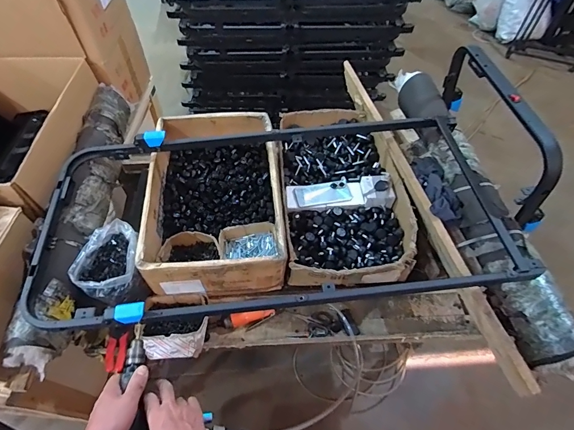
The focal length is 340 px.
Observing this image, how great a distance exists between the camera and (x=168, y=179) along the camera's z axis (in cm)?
105.9

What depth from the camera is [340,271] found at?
0.830 metres

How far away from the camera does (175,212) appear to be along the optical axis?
1.004 metres

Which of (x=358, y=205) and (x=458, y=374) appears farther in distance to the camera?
(x=458, y=374)

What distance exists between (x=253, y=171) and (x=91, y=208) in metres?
0.485

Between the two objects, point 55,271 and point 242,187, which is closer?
point 55,271

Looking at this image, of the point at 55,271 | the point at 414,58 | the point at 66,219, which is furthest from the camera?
the point at 414,58

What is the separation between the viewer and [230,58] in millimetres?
1717

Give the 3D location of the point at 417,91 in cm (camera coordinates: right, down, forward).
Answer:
(44.4, -42.6, 120.4)

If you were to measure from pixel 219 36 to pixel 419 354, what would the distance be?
1.758 metres

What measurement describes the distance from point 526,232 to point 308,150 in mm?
648

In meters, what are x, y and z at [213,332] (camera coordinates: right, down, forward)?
(-0.195, 0.308, 0.895)

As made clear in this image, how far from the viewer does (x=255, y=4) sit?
4.862 feet

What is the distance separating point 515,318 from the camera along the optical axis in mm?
792

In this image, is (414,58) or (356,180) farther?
(414,58)

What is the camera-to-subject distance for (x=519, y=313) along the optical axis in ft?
2.584

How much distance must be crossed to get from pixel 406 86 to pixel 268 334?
96.7 centimetres

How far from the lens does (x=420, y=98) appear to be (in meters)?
1.192

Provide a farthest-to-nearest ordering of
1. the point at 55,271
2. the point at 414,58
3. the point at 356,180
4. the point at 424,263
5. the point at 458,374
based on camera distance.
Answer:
the point at 414,58, the point at 458,374, the point at 356,180, the point at 424,263, the point at 55,271

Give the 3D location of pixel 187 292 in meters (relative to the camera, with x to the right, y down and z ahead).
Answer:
(-0.259, 0.200, 0.875)

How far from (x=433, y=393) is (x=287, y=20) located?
170.4 cm

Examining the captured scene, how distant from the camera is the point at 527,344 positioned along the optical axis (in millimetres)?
772

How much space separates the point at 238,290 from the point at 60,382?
0.623 meters
